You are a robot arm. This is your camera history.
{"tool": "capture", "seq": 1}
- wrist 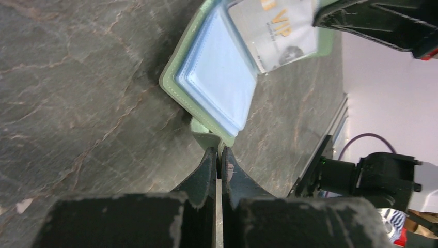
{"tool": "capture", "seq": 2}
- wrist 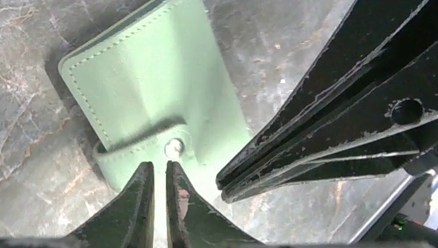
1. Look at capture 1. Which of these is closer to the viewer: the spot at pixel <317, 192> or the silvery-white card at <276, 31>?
the silvery-white card at <276, 31>
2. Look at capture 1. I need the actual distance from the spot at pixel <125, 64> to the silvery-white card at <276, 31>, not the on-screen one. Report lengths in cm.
11.7cm
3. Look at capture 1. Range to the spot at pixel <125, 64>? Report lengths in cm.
13.1cm
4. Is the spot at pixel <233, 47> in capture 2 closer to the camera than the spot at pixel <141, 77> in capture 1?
no
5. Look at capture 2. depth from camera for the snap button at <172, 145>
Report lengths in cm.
17.0cm
